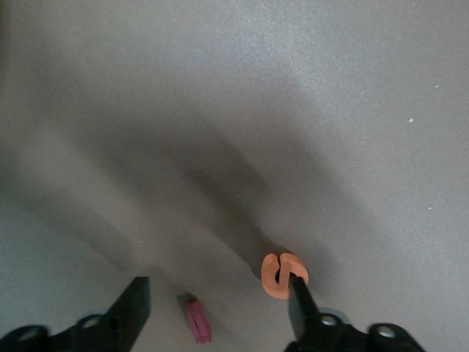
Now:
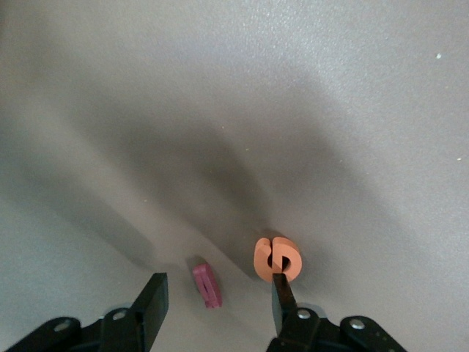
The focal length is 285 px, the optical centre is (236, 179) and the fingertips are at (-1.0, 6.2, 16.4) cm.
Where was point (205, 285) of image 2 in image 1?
[196, 321]
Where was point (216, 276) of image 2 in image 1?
[207, 313]
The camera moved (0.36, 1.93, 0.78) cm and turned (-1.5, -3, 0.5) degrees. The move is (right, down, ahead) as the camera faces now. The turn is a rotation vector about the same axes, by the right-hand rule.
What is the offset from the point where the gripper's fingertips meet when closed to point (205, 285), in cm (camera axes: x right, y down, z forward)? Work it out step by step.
In image 1: (196, 321)
Lens distortion: small
With the camera's turn undone = (196, 321) rotated by (1.5, 3, -0.5) degrees = (213, 311)
Parallax in y = 311 - 285 = 26 px
Pixels from centre = 311 - 179 = 132 px
Depth = (focal length × move down - pixels from centre × move ahead) / parallax = (285 × 1.93 - 132 × 0.78) / 26 = (550.05 - 102.96) / 26 = 447.09 / 26 = 17.2 cm
Right of the camera = (x - centre x) × depth / focal length = (205 - 236) × 17.2 / 285 = -1.9 cm
Down from the camera = (y - centre y) × depth / focal length = (285 - 179) × 17.2 / 285 = 6.4 cm
Offset = (right, down, depth) - fingertips = (-1.9, 6.4, 17.2) - (-1.0, 6.2, 16.4) = (-0.9, 0.2, 0.8) cm
Between the fingers? maybe
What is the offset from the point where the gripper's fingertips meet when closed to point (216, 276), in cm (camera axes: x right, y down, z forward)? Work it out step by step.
In image 1: (207, 313)
Lens distortion: small
With the camera's turn undone = (207, 313) rotated by (1.5, 3, -0.5) degrees = (223, 304)
Parallax in y = 304 - 276 = 28 px
Pixels from centre = 304 - 179 = 125 px
Depth = (focal length × move down - pixels from centre × move ahead) / parallax = (285 × 1.93 - 125 × 0.78) / 28 = (550.05 - 97.5) / 28 = 452.55 / 28 = 16.2 cm
Right of the camera = (x - centre x) × depth / focal length = (216 - 236) × 16.2 / 285 = -1.1 cm
Down from the camera = (y - centre y) × depth / focal length = (276 - 179) × 16.2 / 285 = 5.5 cm
Offset = (right, down, depth) - fingertips = (-1.1, 5.5, 16.2) - (-1.0, 6.2, 16.4) = (-0.1, -0.7, -0.2) cm
Between the fingers? yes
